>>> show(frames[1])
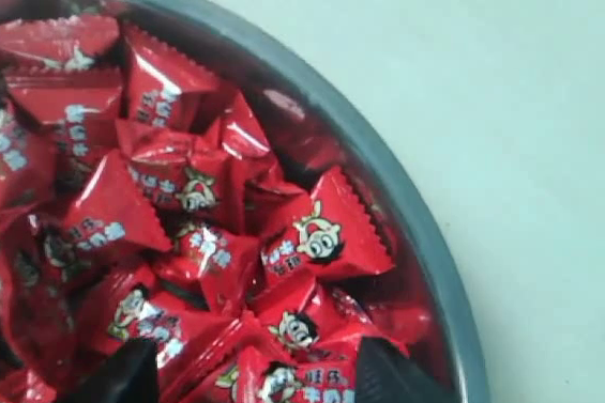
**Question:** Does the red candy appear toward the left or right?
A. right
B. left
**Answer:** B.

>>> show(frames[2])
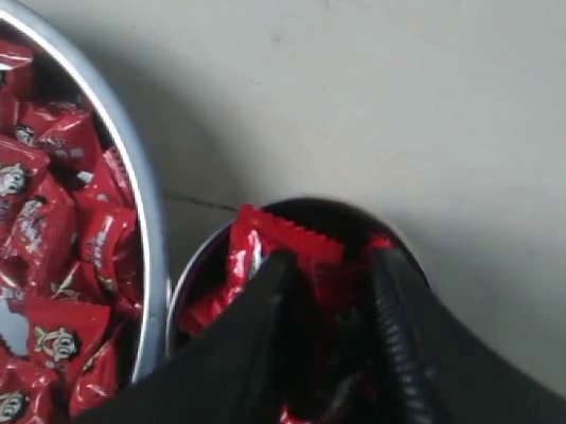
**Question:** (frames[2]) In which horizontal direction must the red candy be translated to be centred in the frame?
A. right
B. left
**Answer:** A.

